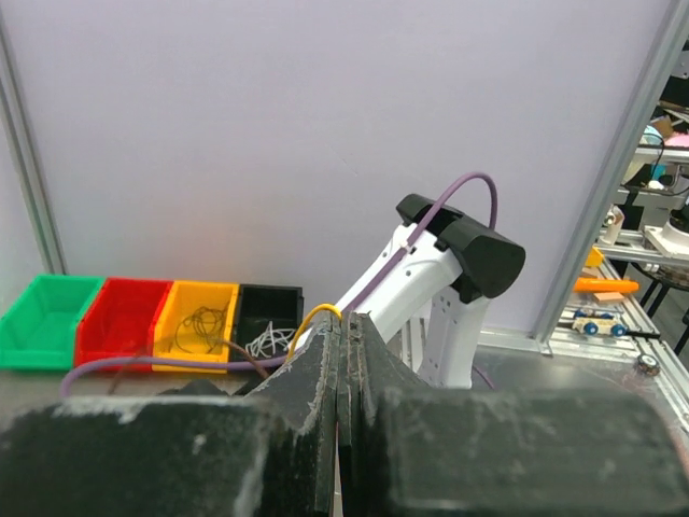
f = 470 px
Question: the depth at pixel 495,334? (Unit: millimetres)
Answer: 973 mm.

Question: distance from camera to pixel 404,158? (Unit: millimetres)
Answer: 807 mm.

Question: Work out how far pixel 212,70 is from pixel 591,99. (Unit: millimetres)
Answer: 606 mm.

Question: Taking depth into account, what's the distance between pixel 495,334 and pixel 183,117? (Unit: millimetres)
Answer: 737 mm.

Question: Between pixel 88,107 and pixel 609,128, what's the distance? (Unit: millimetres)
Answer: 875 mm.

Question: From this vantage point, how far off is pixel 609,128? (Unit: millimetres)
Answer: 743 mm.

